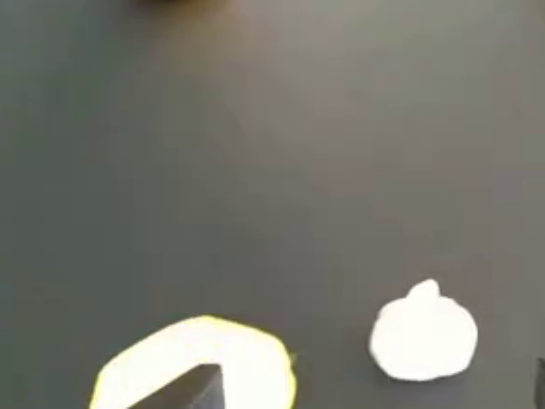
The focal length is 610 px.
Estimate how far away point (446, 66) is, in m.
0.325
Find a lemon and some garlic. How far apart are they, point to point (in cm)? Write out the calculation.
Lemon: at (251, 381), depth ≈ 19.1 cm
Garlic: at (424, 334), depth ≈ 22.6 cm
Difference in the image plane ≈ 6.2 cm
Depth difference = 22.6 - 19.1 = 3.5 cm
Distance = √(difference in the image plane² + depth difference²) = √(6.2² + 3.5²) = 7.1 cm
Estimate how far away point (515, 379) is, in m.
0.231
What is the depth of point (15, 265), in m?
0.266
